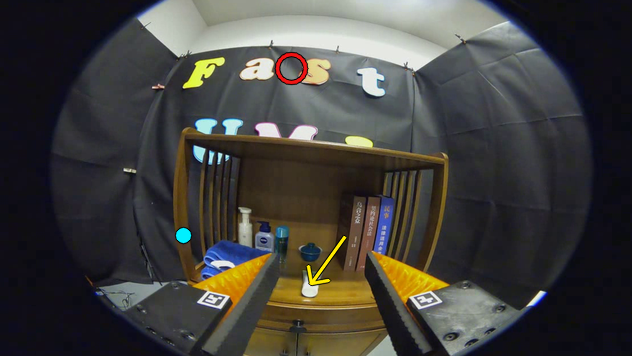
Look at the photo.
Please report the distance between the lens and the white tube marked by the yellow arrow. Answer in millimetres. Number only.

387

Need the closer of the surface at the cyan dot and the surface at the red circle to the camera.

surface at the cyan dot

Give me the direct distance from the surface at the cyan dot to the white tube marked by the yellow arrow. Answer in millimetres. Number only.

322

